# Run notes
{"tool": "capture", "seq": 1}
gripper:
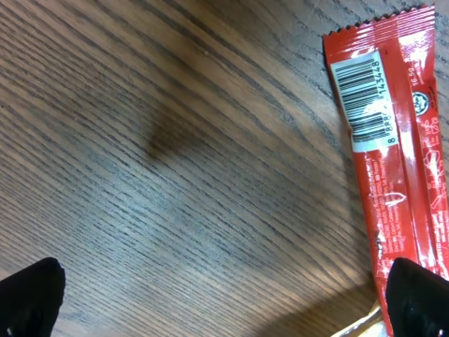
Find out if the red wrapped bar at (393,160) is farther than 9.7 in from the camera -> No.
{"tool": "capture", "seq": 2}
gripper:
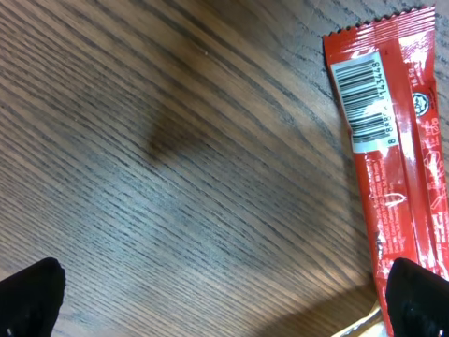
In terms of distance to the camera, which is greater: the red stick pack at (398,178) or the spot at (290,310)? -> spot at (290,310)
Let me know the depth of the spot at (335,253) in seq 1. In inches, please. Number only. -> 5.4
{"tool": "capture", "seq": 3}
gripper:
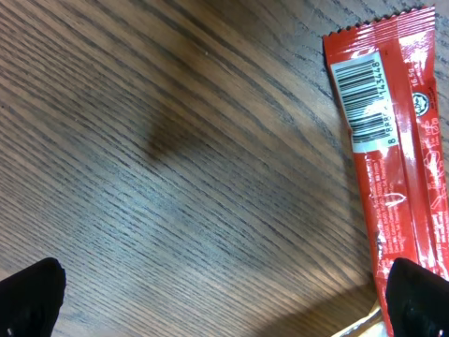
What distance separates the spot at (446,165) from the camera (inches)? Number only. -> 4.7
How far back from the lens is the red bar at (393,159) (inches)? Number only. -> 4.4
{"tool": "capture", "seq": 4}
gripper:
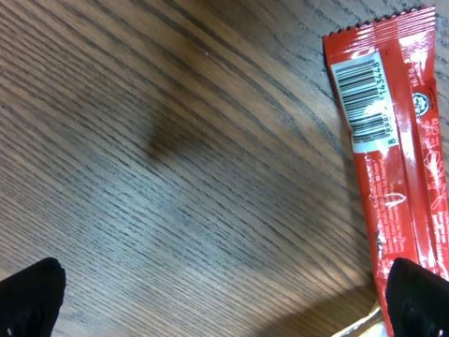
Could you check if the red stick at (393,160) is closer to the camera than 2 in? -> No.
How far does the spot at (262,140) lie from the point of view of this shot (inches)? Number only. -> 4.7
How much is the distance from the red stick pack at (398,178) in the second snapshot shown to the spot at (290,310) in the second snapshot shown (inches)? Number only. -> 3.3
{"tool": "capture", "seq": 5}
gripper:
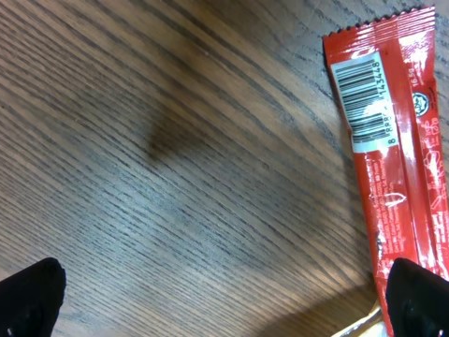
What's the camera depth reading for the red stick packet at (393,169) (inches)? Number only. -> 4.3
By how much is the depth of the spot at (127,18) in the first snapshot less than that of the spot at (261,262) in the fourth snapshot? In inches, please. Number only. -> 1.3
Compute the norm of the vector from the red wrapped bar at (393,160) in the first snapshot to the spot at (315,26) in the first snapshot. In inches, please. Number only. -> 2.2
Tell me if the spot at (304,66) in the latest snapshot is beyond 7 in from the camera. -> No.
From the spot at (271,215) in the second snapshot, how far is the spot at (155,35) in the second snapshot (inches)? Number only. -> 3.4
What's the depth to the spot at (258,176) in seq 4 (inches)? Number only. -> 4.9
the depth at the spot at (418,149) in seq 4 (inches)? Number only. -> 4.2
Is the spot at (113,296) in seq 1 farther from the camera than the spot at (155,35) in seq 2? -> Yes.
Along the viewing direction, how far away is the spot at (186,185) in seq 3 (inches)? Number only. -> 5.1
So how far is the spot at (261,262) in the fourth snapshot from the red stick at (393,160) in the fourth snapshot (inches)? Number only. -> 2.8
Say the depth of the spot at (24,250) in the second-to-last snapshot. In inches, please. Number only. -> 5.9
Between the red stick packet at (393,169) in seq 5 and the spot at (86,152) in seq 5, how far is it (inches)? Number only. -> 4.7
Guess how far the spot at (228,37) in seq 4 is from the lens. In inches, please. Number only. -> 4.2
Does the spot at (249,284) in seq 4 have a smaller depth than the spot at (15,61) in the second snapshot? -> No.
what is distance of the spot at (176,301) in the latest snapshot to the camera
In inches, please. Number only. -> 6.1
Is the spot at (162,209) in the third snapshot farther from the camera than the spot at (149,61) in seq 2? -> Yes.
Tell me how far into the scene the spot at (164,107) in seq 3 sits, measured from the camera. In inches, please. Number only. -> 4.7
